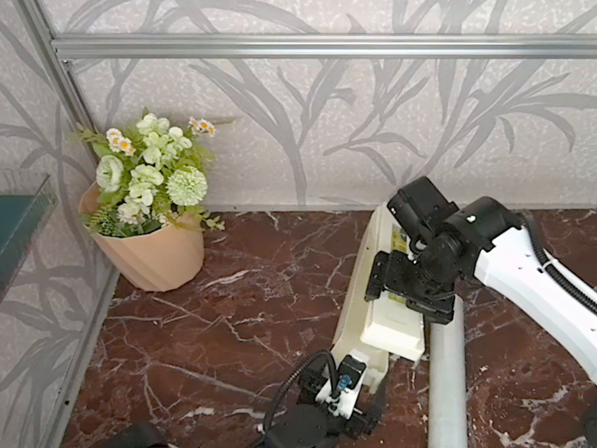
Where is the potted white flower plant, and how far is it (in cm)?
(143, 201), 88.1 cm
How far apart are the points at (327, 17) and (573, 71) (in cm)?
45.8
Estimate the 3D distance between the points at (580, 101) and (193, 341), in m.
0.856
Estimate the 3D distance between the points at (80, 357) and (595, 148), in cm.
109.5
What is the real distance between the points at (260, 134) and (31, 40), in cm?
41.0
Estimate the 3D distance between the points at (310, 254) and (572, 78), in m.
0.607
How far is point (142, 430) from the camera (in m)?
0.509
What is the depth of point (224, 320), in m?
1.051
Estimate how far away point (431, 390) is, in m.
0.924
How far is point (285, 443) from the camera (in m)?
0.644
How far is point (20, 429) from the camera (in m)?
0.912
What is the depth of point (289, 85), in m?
1.046
